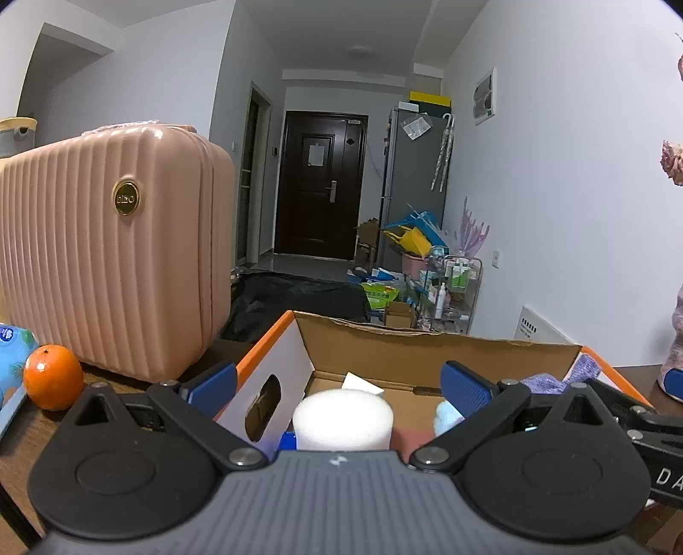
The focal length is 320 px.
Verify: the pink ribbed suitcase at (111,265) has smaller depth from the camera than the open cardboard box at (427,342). yes
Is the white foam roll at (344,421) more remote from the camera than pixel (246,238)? no
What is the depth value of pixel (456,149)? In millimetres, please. ~2379 mm
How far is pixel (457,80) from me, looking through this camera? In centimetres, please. ~227.2 cm
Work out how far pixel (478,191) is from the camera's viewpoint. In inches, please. ~73.7 in
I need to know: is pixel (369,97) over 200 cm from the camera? yes
